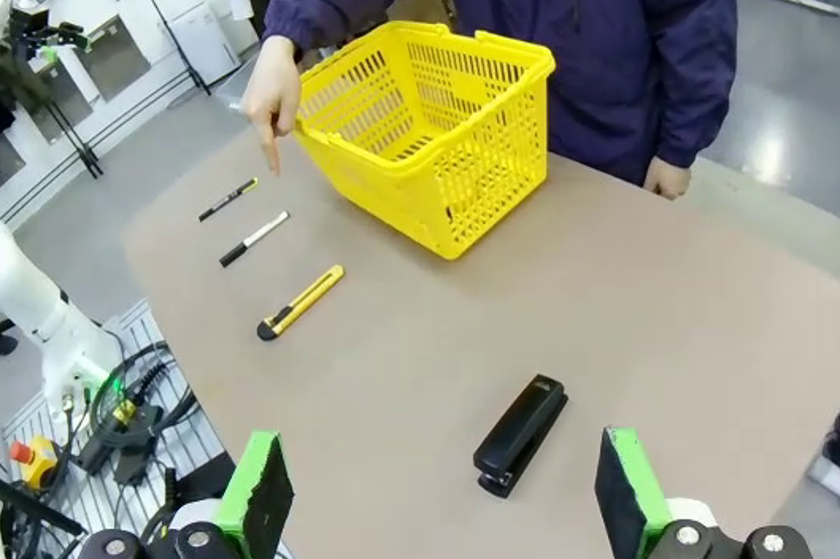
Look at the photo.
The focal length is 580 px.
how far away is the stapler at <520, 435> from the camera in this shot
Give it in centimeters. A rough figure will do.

The stapler at <520, 435> is at a depth of 50 cm.

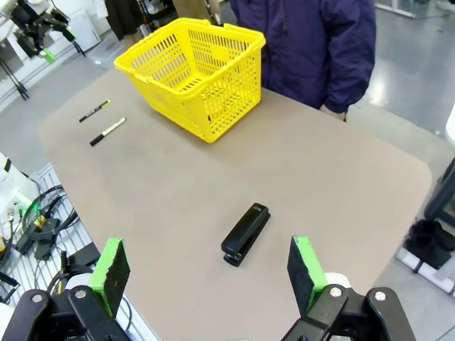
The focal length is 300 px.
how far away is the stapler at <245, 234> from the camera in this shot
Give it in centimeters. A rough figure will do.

The stapler at <245, 234> is at a depth of 50 cm.

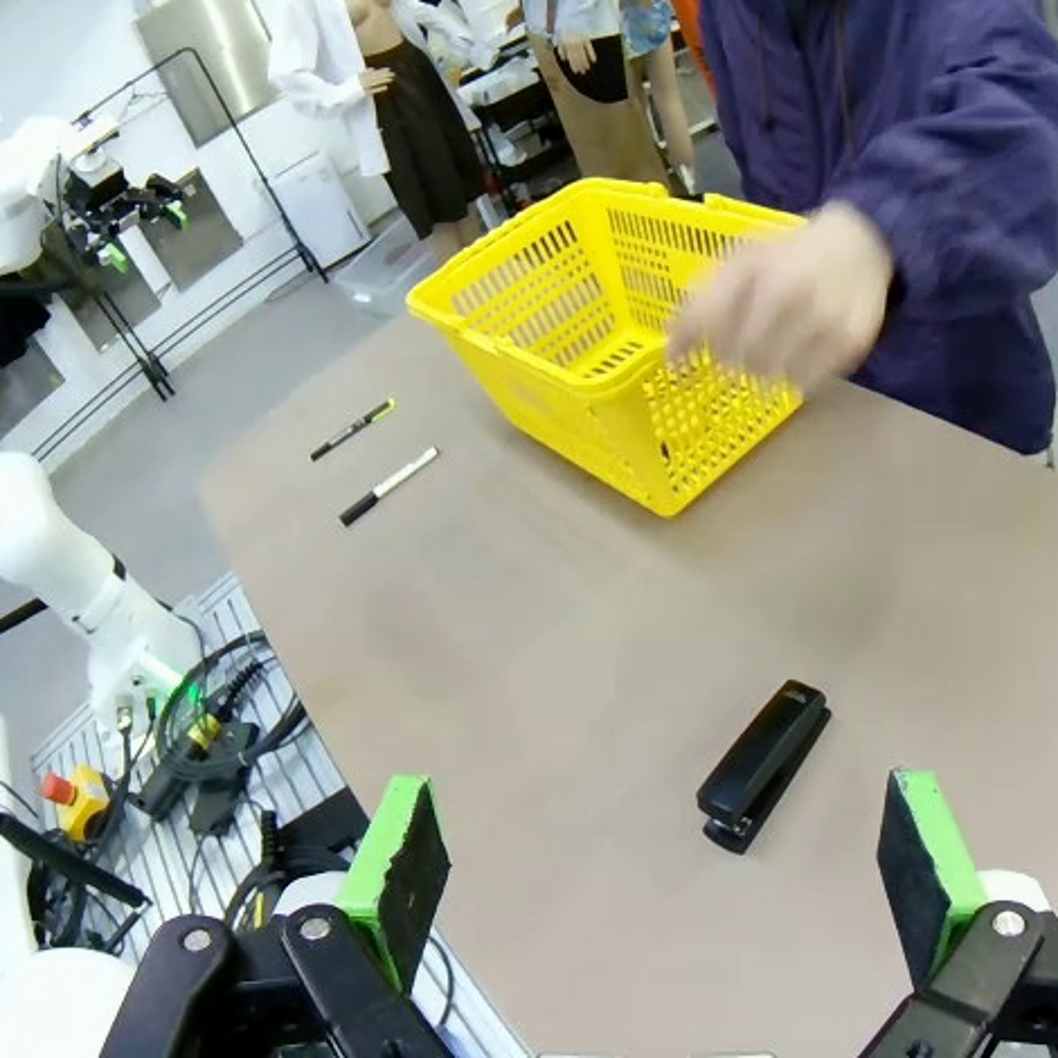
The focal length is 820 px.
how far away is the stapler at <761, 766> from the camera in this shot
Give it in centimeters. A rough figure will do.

The stapler at <761, 766> is at a depth of 50 cm.

